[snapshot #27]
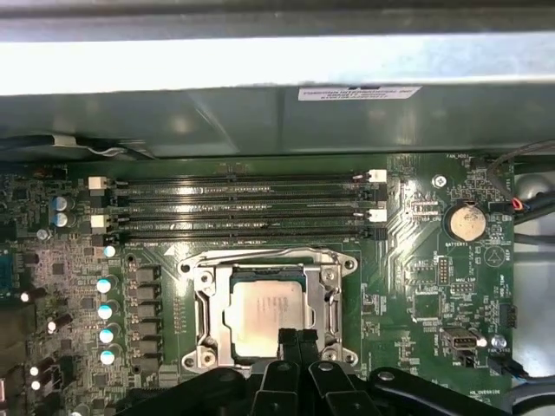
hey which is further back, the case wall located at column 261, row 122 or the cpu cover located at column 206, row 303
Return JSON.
{"result": "cpu cover"}

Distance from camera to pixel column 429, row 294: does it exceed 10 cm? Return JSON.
{"result": true}

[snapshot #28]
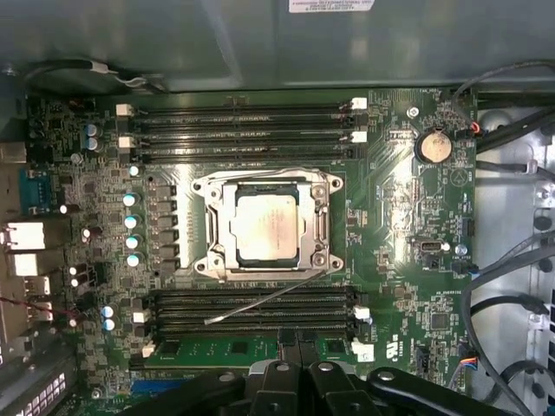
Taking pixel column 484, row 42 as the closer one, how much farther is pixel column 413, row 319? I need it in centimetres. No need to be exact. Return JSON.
{"result_cm": 8}

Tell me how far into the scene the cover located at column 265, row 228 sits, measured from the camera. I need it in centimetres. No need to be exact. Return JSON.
{"result_cm": 23}

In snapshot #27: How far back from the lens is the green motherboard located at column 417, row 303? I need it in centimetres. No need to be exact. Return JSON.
{"result_cm": 20}

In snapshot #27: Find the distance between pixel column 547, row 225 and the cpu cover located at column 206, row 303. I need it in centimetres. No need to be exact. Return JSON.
{"result_cm": 21}

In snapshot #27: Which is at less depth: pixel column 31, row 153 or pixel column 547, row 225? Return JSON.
{"result": "pixel column 31, row 153"}

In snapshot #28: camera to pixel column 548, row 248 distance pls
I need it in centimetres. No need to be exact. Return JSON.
{"result_cm": 18}

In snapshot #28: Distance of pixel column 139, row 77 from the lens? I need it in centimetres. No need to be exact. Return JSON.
{"result_cm": 21}

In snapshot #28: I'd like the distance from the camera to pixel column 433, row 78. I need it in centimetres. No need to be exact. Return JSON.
{"result_cm": 22}

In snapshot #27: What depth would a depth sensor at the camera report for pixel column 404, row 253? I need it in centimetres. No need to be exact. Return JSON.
{"result_cm": 20}

